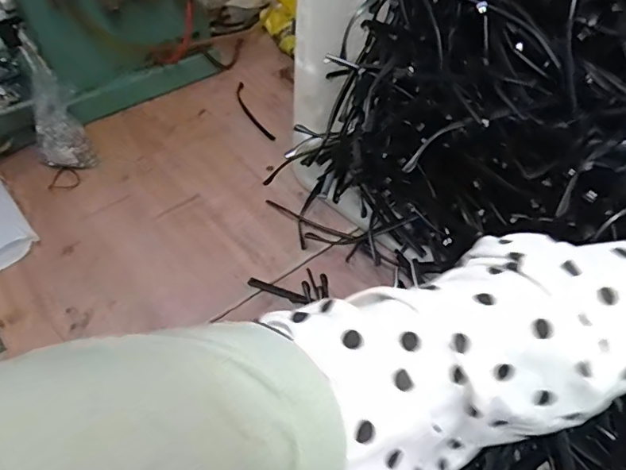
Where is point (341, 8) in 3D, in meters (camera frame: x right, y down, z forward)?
(0.028, -0.216, 0.483)

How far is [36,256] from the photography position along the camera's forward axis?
1.892 ft

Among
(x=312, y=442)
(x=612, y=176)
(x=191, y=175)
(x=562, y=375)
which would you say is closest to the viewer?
(x=312, y=442)

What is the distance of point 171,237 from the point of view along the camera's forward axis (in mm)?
578

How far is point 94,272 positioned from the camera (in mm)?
565

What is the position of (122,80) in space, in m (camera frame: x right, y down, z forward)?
(-0.265, -0.216, 0.706)

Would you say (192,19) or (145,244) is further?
(192,19)

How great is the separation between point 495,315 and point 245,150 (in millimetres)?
503

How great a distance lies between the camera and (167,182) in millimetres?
636

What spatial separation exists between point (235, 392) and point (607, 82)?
1.163 ft

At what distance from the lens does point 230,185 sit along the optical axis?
0.638 m

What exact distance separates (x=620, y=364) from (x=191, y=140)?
58.3 centimetres

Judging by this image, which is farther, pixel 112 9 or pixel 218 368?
pixel 112 9

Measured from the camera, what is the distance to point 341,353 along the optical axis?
219mm

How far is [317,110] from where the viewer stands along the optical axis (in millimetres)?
541

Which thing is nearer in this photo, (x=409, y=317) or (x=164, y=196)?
(x=409, y=317)

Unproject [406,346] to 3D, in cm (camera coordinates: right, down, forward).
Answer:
(4.1, 4.9, 22.2)

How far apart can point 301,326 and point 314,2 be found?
0.347 m

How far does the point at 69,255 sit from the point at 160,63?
0.306m

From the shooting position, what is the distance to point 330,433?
20.0 centimetres

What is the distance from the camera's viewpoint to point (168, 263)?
563mm

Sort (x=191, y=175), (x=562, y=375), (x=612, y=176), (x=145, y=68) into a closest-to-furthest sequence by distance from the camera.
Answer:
(x=562, y=375) < (x=612, y=176) < (x=191, y=175) < (x=145, y=68)

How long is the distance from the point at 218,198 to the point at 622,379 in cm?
48.1
